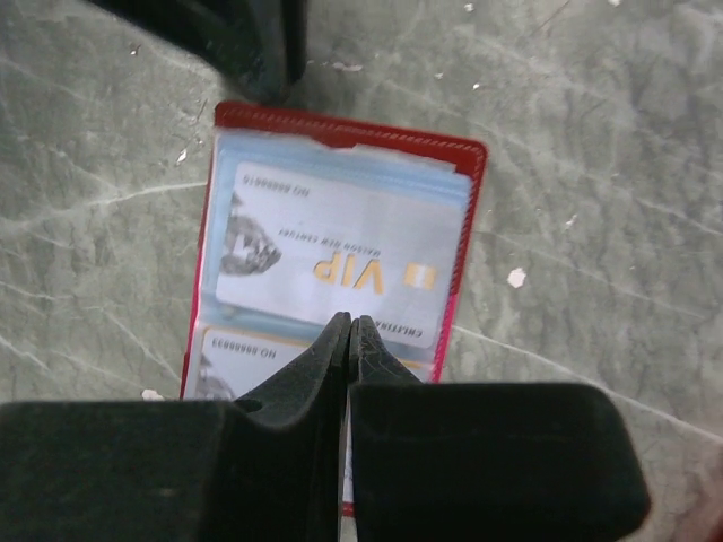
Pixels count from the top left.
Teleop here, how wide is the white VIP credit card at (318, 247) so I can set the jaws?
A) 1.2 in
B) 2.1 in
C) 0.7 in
B
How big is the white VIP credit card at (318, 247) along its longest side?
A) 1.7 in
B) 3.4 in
B
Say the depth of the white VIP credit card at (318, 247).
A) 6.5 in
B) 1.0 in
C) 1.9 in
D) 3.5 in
A
